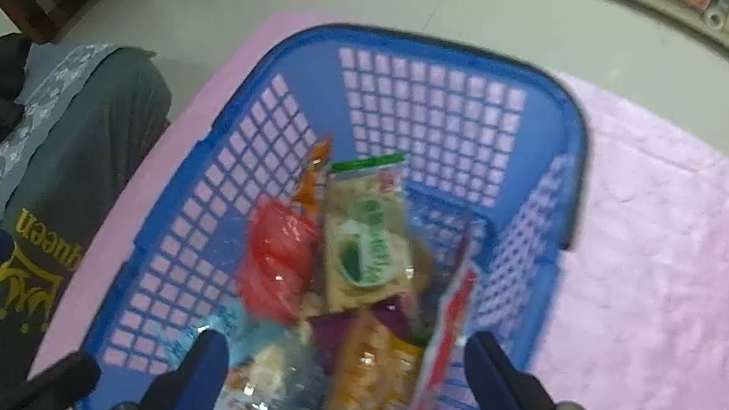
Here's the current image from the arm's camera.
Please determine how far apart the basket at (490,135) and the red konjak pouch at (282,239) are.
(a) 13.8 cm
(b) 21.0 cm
a

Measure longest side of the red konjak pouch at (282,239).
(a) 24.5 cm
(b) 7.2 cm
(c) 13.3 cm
b

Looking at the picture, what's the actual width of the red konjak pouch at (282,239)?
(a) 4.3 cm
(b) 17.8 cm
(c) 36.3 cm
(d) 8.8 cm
a

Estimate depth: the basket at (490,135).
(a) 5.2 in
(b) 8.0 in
b

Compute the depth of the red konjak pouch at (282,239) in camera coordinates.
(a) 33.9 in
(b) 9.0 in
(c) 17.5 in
b

